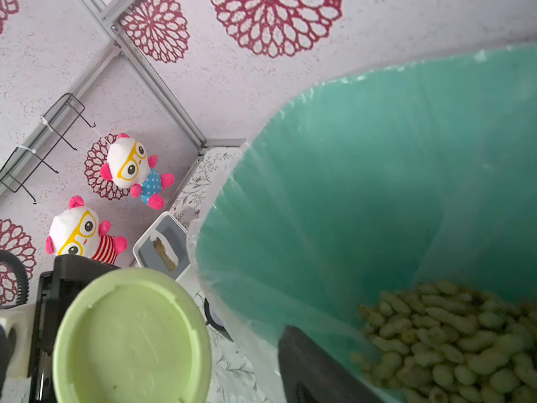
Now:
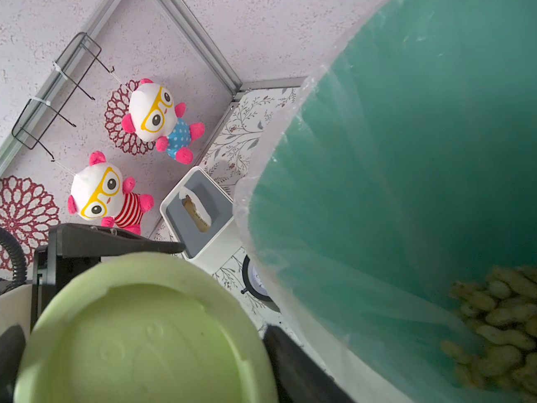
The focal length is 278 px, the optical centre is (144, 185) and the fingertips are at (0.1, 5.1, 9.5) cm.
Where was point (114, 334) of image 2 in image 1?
[115, 317]
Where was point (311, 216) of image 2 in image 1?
[244, 250]
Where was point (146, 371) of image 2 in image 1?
[135, 340]
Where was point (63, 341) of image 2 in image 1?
[84, 321]
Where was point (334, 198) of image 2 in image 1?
[262, 237]
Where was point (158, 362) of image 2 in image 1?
[142, 334]
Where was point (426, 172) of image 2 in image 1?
[327, 220]
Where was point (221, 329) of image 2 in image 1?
[180, 312]
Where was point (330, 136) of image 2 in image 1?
[255, 192]
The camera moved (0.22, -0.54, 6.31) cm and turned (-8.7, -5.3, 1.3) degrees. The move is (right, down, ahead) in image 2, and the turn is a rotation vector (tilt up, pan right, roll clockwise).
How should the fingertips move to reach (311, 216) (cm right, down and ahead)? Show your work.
Same point in image 1: (244, 250)
Lens distortion: small
Corrected for the turn = (244, 250) rotated by (8.7, 5.3, -1.3) degrees = (272, 206)
Disparity in x = 272 − 311 = -39 px
Pixels from centre = 272 − 144 = 128 px
Depth = (focal length × move right − pixels from centre × move ahead) ÷ disparity = (278 × 0.22 − 128 × 6.31) ÷ (-39) = (61.16 − 807.68) ÷ (-39) = -746.52 ÷ (-39) = 19.1 cm
Right of the camera ≈ 11.5 cm
Down from the camera ≈ 2.0 cm
Offset = (right, down, depth) − fingertips = (11.5, 2.0, 19.1) − (0.1, 5.1, 9.5) = (11.4, -3.1, 9.6) cm
Between the fingers? no
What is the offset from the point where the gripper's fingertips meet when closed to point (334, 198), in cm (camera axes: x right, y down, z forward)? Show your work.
Same point in image 1: (262, 237)
Lens distortion: small
Corrected for the turn = (262, 237) rotated by (8.7, 5.3, -1.3) degrees = (292, 192)
Disparity in x = 292 − 334 = -42 px
Pixels from centre = 292 − 144 = 148 px
Depth = (focal length × move right − pixels from centre × move ahead) ÷ disparity = (278 × 0.22 − 148 × 6.31) ÷ (-42) = (61.16 − 933.88) ÷ (-42) = -872.72 ÷ (-42) = 20.8 cm
Right of the camera = (x − centre x) × depth ÷ focal length = (334 − 144) × 20.8 ÷ 278 = 14.2 cm
Down from the camera = (y − centre y) × depth ÷ focal length = (198 − 185) × 20.8 ÷ 278 = 1.0 cm
Offset = (right, down, depth) − fingertips = (14.2, 1.0, 20.8) − (0.1, 5.1, 9.5) = (14.1, -4.1, 11.3) cm
Between the fingers? no
